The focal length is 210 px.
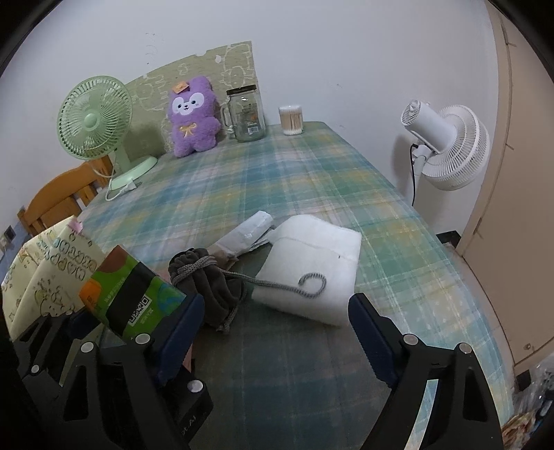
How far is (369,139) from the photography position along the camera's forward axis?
0.605m

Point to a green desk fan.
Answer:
(97, 121)

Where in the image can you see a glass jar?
(246,114)

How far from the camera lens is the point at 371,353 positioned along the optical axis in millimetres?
76

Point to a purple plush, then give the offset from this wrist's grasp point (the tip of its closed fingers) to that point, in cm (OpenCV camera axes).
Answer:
(192,114), offset (-20.8, -34.5, 31.0)

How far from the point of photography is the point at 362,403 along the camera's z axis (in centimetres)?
9.6

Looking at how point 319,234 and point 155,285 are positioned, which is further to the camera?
point 319,234

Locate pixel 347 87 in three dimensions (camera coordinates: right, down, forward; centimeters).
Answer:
(21.5, -44.6, 48.9)

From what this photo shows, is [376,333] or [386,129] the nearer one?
[376,333]

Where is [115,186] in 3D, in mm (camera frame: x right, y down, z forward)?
(-447, -144, 459)

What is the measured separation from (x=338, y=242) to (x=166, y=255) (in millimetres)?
187

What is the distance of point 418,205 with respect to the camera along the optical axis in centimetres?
80.7

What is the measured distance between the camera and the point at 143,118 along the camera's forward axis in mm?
493

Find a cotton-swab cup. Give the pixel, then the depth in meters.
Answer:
(291,119), 0.453 meters

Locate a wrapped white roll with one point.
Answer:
[246, 235]

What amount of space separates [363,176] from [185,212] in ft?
0.869

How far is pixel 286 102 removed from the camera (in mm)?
523

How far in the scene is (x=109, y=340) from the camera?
14.6 cm

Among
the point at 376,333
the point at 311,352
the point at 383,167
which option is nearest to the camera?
the point at 376,333

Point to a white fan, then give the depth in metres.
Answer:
(446,145), 0.406 metres

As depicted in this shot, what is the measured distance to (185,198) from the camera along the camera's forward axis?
31.6 cm

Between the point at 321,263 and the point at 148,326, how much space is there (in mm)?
128

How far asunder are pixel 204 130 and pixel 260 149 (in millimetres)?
172
